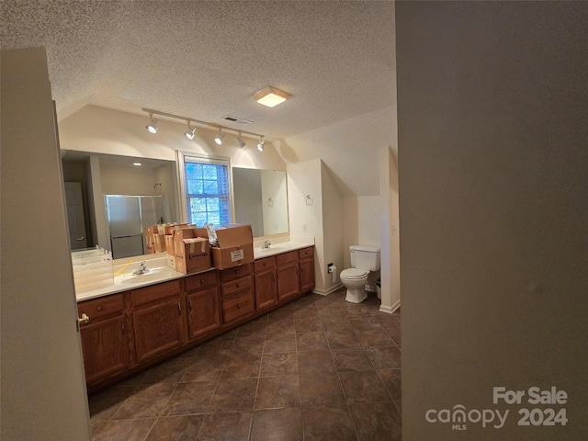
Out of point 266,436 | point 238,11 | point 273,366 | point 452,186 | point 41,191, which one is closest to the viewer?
point 452,186

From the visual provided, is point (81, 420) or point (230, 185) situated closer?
point (81, 420)

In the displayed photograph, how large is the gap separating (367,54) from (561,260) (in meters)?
1.63

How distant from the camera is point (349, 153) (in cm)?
318

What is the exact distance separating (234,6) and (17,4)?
0.83m

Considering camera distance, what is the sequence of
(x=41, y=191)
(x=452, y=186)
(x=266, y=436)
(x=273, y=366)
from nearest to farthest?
(x=452, y=186) → (x=41, y=191) → (x=266, y=436) → (x=273, y=366)

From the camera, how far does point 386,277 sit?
3057 mm

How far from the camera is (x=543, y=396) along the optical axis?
1.83ft

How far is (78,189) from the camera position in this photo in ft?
6.91

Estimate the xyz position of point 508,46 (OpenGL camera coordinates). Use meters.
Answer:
(0.53, 0.43, -0.56)

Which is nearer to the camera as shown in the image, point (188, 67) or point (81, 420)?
point (81, 420)

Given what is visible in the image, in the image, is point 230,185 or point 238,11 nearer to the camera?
point 238,11

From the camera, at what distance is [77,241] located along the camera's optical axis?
6.94ft

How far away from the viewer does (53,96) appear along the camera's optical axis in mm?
1436

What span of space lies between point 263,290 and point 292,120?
2212mm

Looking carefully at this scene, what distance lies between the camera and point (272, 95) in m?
2.04

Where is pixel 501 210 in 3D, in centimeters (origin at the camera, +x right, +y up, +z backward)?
(55, 3, -59)

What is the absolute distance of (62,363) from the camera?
897 millimetres

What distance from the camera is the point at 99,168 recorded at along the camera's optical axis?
2230 mm

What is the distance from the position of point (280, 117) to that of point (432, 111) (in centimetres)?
219

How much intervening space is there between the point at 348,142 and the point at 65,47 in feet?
8.86

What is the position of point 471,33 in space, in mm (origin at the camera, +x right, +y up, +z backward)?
(488, 513, -617)

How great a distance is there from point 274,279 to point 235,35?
8.65 ft
